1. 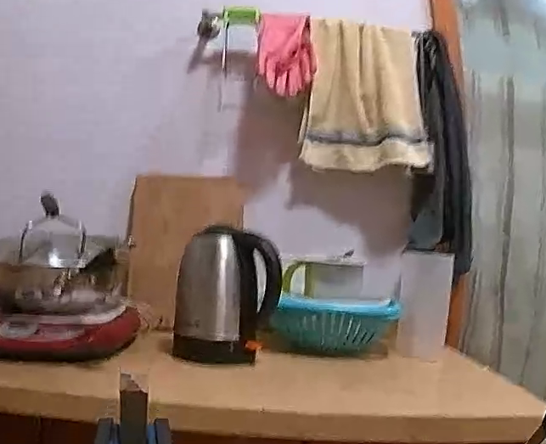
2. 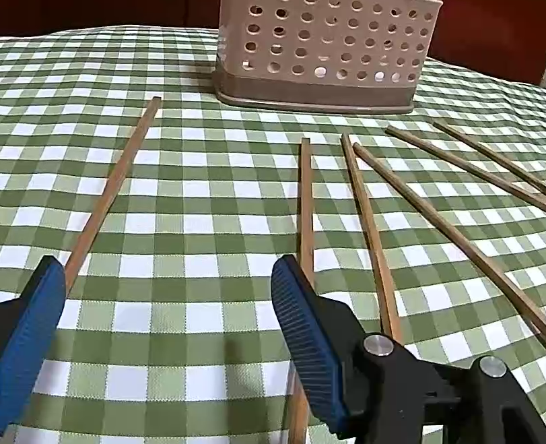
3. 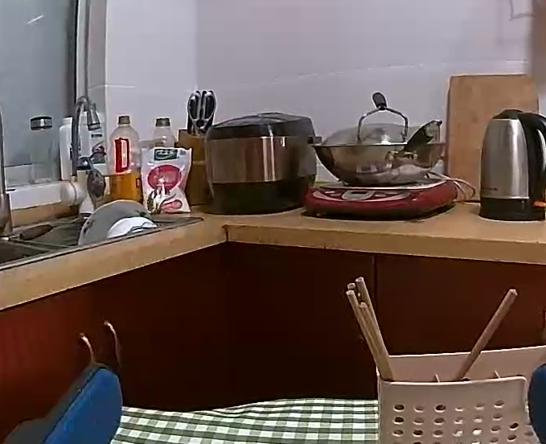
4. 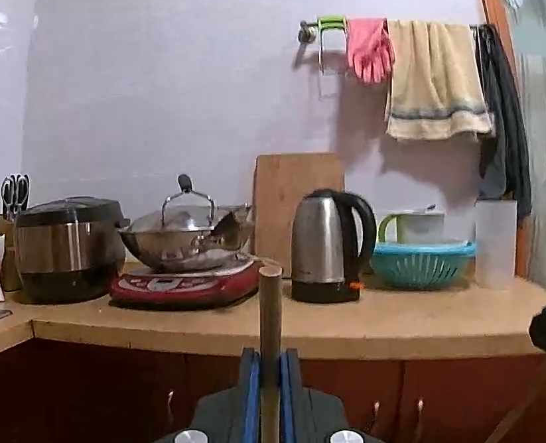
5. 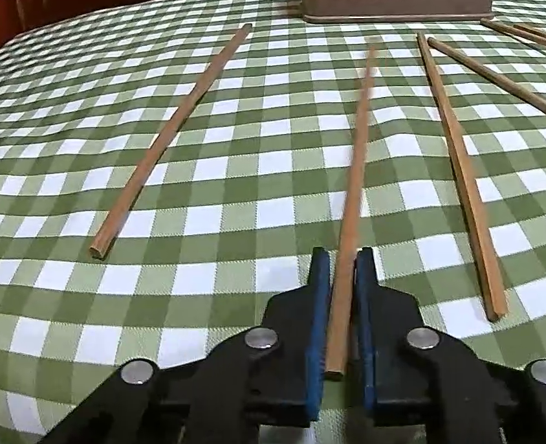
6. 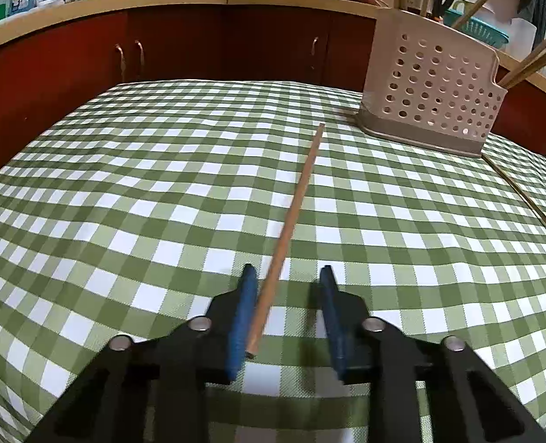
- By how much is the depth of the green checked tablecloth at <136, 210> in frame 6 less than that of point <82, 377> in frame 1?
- 54.3 centimetres
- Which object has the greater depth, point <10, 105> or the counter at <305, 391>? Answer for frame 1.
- Point <10, 105>
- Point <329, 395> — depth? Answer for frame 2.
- 8.0 centimetres
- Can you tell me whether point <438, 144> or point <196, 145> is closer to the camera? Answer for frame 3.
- Point <438, 144>
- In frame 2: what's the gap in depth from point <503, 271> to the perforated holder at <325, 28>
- 6.0 centimetres
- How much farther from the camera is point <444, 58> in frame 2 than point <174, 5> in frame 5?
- 30.1 centimetres
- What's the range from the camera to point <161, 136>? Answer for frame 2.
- 25.9 centimetres
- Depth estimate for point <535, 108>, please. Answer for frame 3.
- 116.4 centimetres
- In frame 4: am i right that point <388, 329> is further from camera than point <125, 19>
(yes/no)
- No
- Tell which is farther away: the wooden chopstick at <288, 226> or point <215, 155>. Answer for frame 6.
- Point <215, 155>
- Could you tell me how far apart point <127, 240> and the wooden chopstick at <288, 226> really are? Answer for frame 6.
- 9.4 centimetres
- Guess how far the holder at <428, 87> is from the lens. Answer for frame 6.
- 22.4 centimetres
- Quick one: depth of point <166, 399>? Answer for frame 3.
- 95.0 centimetres
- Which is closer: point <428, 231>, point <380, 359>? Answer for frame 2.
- Point <380, 359>
